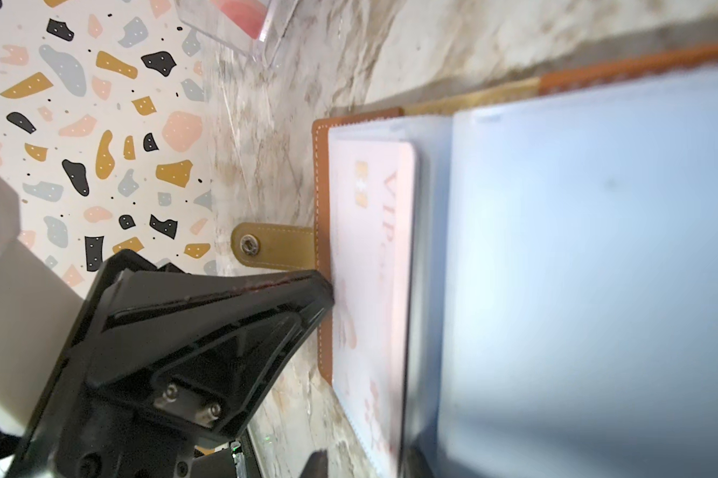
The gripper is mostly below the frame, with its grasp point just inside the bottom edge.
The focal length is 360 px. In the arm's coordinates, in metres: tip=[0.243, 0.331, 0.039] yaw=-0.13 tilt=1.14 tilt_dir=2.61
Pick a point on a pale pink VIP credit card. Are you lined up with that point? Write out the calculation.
Pale pink VIP credit card: at (371, 169)
Going straight down, the gripper lands at: (391, 458)
Gap right in the picture ≈ -0.005 m
Gap up in the picture ≈ 0.073 m
Picture right, in the arm's axes = (cos(yaw), sin(yaw)) = (cos(-0.13), sin(-0.13)) = (0.992, -0.130)
Picture up, in the arm's axes = (-sin(yaw), cos(yaw)) = (0.130, 0.992)
Move = gap right * picture right + gap up * picture up = -0.005 * (0.992, -0.130) + 0.073 * (0.130, 0.992) = (0.005, 0.073) m
Target = tip + move = (0.243, 0.331) + (0.005, 0.073) = (0.248, 0.404) m
Length of the move = sqrt(0.005^2 + 0.073^2) = 0.073 m
Lined up (within 0.02 m)? 0.073 >= 0.02, so no
